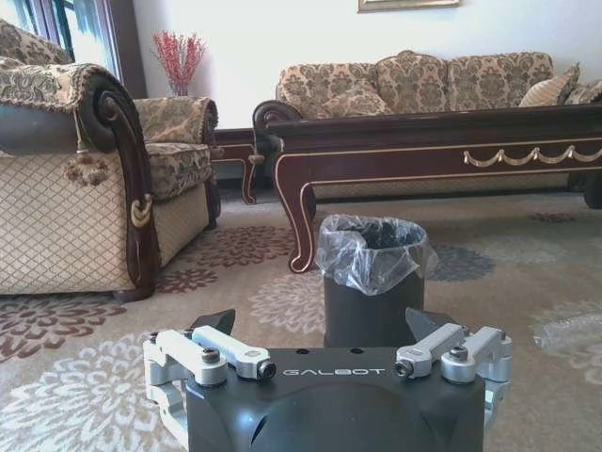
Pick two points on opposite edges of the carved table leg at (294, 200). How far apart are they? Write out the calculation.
Physical size ≈ 39.6 cm
Opposite edges: (287, 157), (307, 270)
Apparent size = √((307 - 287)² + (270 - 157)²) = 115 px
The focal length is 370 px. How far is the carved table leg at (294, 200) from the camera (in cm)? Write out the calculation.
Distance = focal length · physical size / apparent size = 370 · 39.6 / 115 = 127.4 cm
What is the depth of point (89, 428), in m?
0.65
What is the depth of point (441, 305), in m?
1.01
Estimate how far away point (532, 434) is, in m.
0.58
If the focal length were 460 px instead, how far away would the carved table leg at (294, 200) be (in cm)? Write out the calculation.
Distance = focal length · physical size / apparent size = 460 · 39.6 / 115 = 158.4 cm
